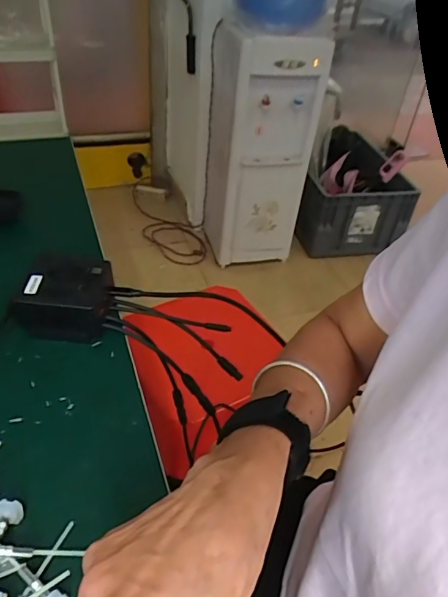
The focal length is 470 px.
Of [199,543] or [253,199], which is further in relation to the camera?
[253,199]

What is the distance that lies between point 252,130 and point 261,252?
1.697 ft

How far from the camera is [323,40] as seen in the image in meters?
1.43

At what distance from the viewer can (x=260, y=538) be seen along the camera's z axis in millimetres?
226

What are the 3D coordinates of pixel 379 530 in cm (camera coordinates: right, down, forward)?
(8.7, 12.9, 26.0)

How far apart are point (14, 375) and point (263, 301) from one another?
1535 mm

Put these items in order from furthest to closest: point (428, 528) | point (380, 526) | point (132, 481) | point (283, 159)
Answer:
1. point (283, 159)
2. point (132, 481)
3. point (380, 526)
4. point (428, 528)

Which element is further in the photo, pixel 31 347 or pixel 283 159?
pixel 283 159

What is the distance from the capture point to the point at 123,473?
368 millimetres

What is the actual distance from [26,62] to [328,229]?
1.31m

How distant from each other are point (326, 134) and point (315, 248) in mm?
558

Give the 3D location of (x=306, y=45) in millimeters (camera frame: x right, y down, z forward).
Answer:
(249, -765, 1411)

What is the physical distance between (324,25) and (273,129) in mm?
333

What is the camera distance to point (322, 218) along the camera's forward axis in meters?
1.92

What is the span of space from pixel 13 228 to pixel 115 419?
1.188ft

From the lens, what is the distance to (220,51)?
1.68m

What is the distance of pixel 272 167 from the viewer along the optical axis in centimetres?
167.9

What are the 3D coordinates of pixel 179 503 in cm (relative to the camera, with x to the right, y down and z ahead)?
(-2.3, 10.5, 23.9)

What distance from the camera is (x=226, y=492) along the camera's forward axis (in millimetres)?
238

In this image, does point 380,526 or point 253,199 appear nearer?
point 380,526

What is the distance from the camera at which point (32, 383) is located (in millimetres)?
421

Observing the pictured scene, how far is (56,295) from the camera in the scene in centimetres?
43.8

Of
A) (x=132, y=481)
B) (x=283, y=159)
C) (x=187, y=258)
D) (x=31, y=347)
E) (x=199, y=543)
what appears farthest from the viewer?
(x=187, y=258)
